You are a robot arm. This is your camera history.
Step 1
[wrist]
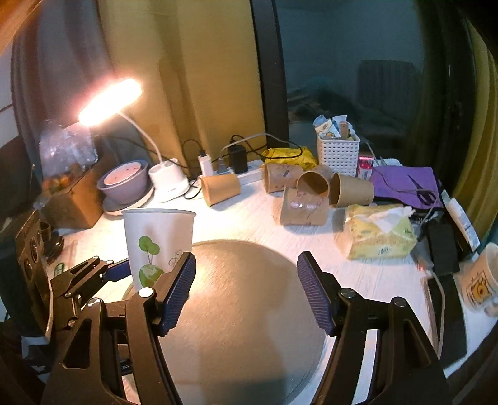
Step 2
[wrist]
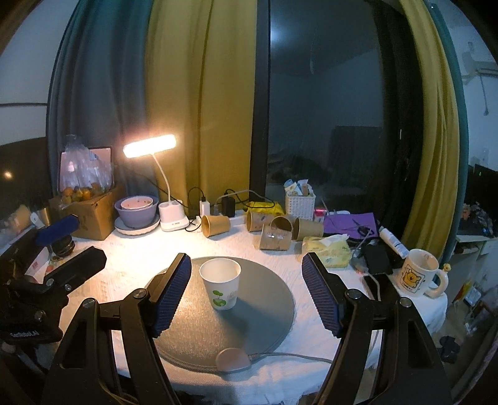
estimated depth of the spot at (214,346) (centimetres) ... 24
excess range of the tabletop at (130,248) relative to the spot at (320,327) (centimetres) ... 21
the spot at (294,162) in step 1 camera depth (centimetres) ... 45
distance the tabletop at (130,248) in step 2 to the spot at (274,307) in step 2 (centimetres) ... 43
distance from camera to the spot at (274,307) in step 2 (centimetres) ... 33
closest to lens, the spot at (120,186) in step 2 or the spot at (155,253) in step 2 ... spot at (155,253) in step 2
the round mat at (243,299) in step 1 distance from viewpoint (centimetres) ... 25
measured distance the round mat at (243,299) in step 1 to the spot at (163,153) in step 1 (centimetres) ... 43
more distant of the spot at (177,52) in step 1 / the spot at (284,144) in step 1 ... spot at (284,144) in step 1
